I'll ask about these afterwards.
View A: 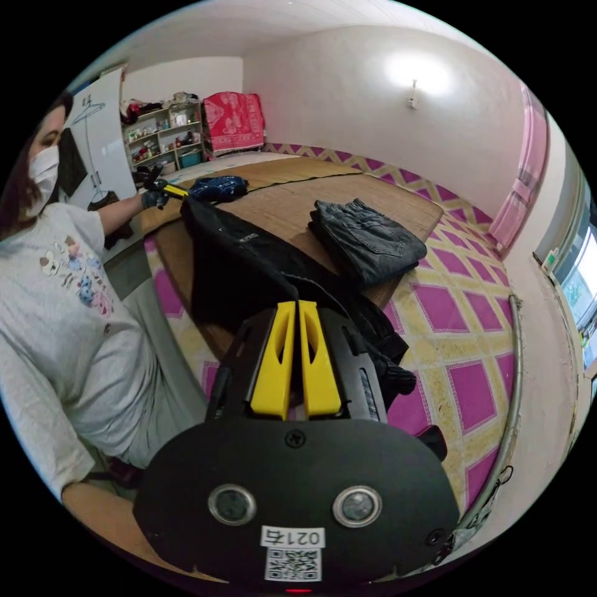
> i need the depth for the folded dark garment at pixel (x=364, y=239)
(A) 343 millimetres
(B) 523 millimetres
(B) 523 millimetres
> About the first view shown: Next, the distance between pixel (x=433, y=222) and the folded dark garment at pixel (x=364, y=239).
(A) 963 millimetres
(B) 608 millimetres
(A) 963 millimetres
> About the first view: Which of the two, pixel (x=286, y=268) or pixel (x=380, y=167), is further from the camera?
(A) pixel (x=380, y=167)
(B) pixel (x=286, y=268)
(A) pixel (x=380, y=167)
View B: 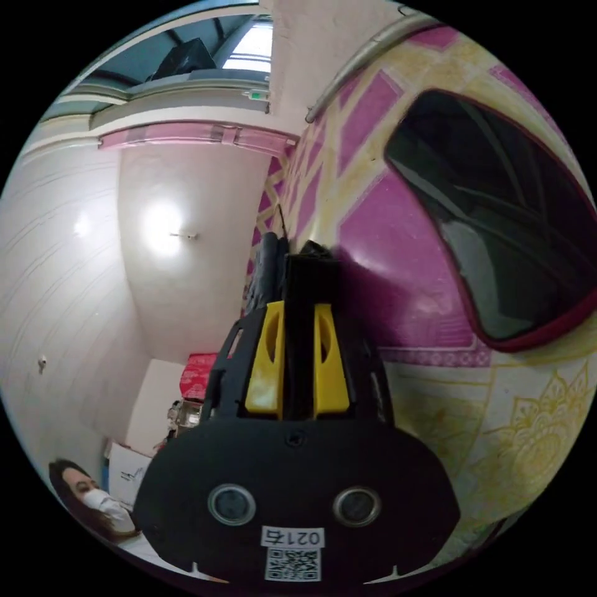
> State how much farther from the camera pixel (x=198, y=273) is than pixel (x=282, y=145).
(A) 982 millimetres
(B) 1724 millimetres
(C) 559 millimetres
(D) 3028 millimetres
(A) 982 millimetres
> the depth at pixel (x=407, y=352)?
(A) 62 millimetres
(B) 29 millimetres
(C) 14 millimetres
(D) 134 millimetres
(D) 134 millimetres
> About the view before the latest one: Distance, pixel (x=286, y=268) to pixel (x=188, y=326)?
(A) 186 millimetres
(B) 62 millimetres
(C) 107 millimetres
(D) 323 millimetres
(D) 323 millimetres
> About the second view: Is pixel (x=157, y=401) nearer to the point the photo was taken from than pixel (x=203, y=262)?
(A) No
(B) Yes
(A) No
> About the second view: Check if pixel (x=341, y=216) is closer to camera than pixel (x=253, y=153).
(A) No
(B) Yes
(B) Yes
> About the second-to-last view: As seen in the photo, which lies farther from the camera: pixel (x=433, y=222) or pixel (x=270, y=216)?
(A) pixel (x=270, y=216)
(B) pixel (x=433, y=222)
(B) pixel (x=433, y=222)
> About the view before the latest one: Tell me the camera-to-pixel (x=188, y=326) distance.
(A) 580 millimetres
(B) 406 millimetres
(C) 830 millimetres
(B) 406 millimetres
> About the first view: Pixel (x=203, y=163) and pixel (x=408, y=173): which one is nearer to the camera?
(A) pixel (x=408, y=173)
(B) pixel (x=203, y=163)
(A) pixel (x=408, y=173)
